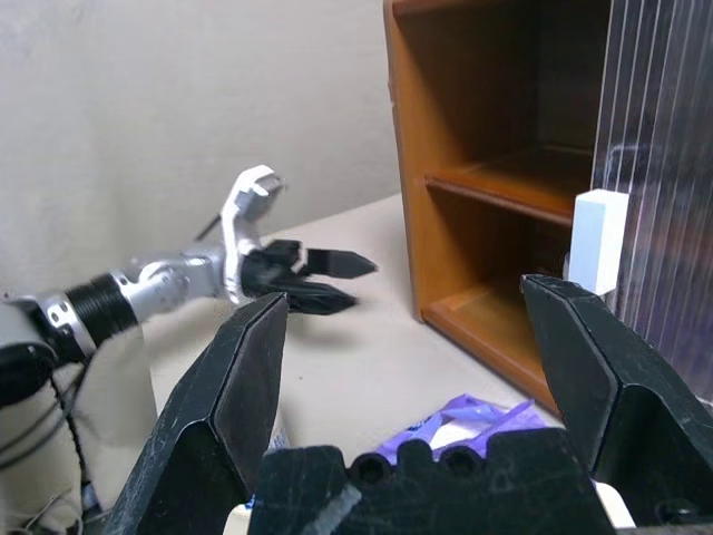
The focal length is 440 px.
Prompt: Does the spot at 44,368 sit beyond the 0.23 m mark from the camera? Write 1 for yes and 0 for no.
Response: 1

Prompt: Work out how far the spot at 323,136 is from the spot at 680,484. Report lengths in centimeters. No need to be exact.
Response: 87 cm

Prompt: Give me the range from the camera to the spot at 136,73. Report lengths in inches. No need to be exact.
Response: Close to 29 in.

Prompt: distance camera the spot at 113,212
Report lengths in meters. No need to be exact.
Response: It's roughly 0.78 m from the lens.

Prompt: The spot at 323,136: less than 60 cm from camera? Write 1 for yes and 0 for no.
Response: 0

